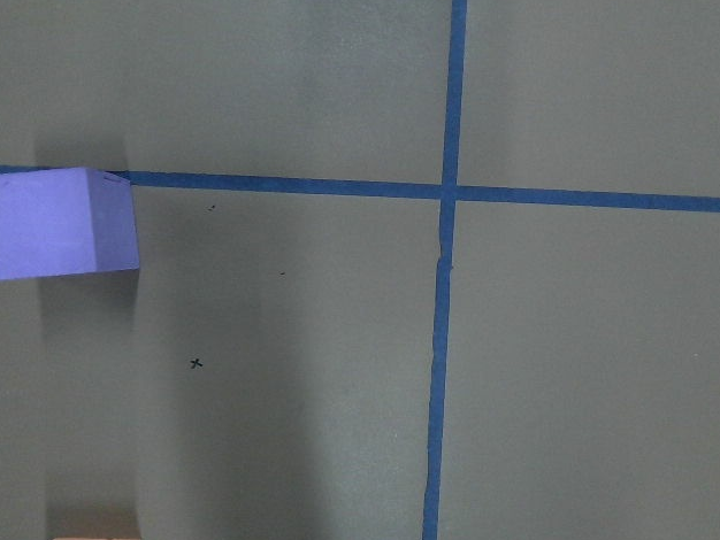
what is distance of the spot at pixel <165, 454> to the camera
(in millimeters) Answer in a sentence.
It's about 370 mm away.

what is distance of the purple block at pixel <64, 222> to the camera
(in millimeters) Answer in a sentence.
It's about 302 mm away.

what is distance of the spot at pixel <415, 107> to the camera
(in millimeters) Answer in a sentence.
It's about 360 mm away.

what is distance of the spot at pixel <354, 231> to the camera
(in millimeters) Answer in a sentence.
It's about 364 mm away.

